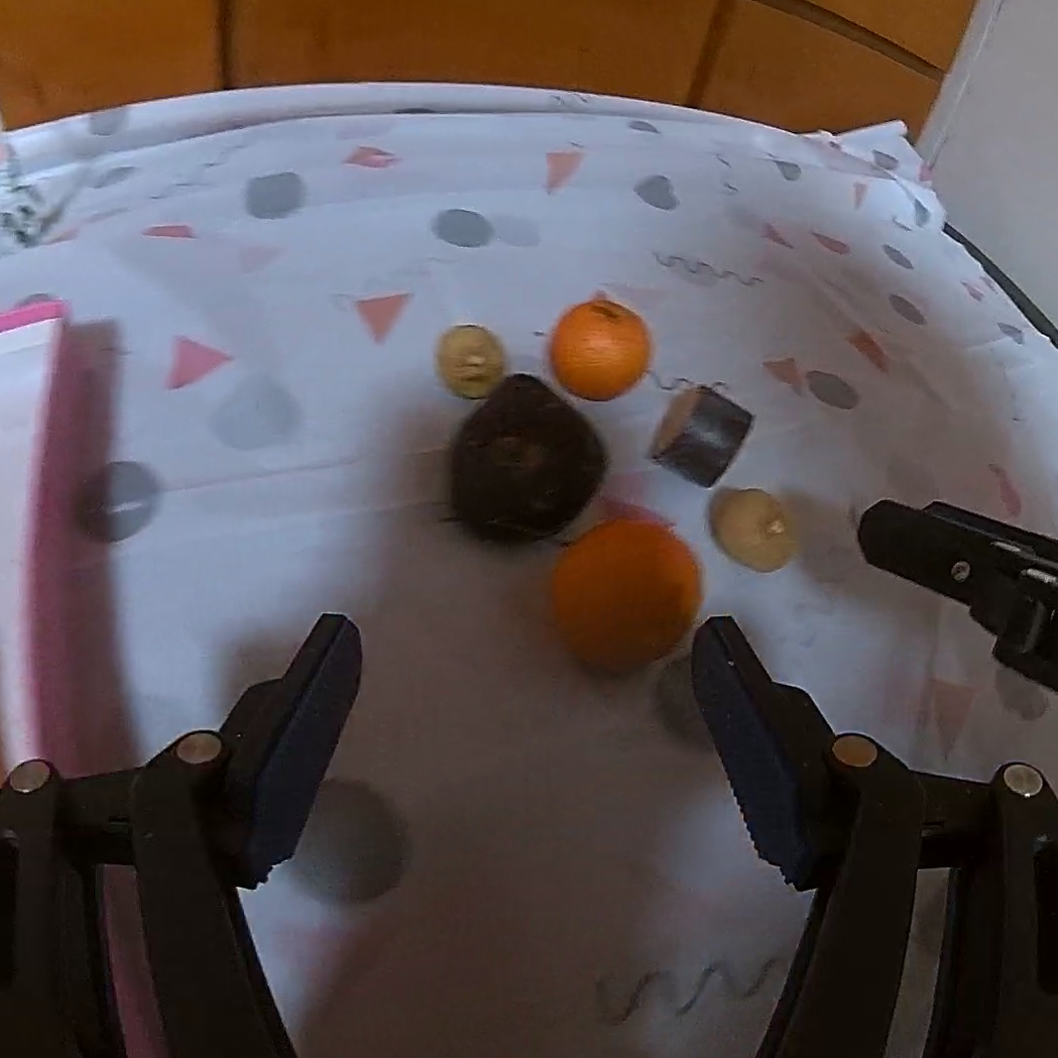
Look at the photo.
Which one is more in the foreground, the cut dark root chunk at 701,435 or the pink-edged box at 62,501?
The pink-edged box.

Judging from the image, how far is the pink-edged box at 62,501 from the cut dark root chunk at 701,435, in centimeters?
21 cm.

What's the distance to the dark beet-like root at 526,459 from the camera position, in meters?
0.18 m.

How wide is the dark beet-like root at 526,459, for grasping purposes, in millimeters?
46 mm.

